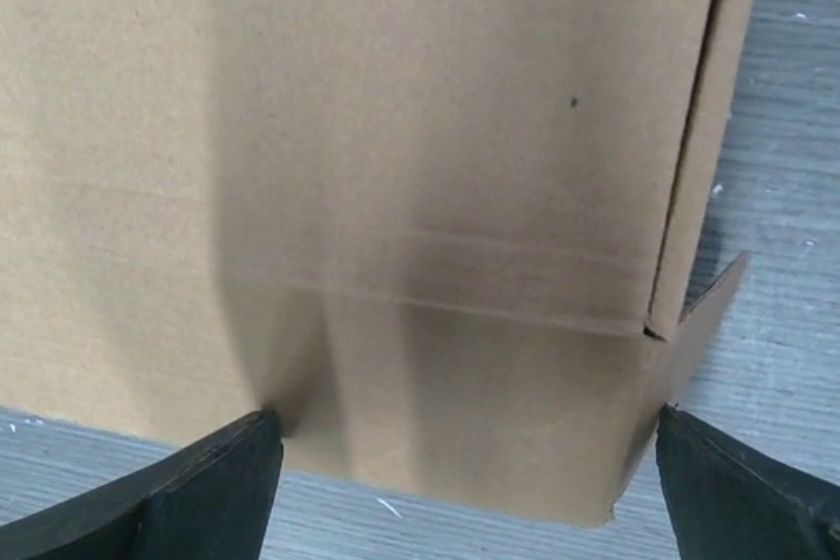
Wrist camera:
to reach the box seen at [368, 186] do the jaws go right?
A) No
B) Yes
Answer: A)
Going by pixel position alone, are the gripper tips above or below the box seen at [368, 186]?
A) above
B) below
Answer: B)
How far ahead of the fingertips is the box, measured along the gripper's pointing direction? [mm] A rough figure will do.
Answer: 10mm.
